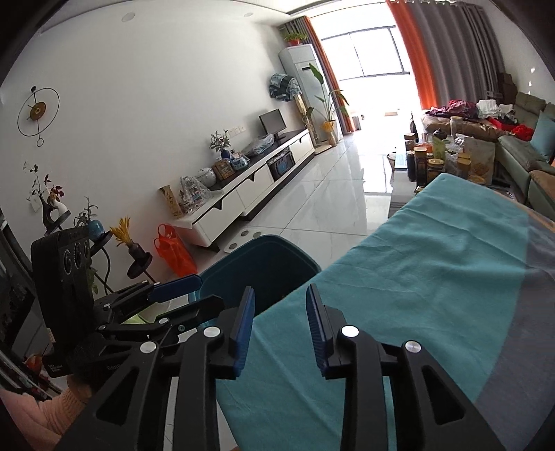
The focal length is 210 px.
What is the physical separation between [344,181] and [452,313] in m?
2.043

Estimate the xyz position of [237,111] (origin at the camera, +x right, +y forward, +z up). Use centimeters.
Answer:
(-49.3, 213.9, 151.1)

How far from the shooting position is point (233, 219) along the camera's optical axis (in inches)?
72.69

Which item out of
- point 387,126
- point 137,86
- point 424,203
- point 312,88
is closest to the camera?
point 424,203

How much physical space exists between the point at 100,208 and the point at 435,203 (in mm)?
1884

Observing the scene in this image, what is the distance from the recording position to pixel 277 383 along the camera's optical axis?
0.482ft

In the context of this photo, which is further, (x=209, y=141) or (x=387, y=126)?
(x=387, y=126)

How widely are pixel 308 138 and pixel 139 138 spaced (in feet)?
7.113

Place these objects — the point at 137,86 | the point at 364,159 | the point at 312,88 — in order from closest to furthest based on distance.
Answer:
1. the point at 137,86
2. the point at 364,159
3. the point at 312,88

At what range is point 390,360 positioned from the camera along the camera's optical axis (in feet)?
0.210

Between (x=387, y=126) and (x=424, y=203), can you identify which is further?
(x=387, y=126)

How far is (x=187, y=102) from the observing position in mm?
1634

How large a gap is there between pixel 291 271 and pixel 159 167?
1728mm

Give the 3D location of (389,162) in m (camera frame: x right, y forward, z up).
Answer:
(1.111, 1.855, 0.794)

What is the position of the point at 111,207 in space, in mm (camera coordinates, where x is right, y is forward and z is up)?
(-1322, 1277, 259)

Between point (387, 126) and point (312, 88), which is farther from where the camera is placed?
point (387, 126)

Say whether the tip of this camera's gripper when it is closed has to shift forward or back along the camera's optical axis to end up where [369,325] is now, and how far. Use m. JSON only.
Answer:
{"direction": "forward", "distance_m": 0.032}

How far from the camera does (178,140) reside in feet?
5.443

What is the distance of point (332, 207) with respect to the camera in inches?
67.44

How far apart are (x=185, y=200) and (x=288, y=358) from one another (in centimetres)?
177.8

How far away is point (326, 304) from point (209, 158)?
6.925 ft

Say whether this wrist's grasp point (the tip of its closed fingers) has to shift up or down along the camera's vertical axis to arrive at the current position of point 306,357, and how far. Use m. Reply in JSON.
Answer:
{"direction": "down", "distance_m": 0.061}

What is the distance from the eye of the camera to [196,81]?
1.640 m

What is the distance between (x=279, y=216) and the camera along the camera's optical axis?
6.199ft

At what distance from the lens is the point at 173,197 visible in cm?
160.6

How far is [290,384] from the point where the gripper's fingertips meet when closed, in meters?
0.081

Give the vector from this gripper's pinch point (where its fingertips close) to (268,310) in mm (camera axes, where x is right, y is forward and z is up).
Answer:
(-13, 83, -35)
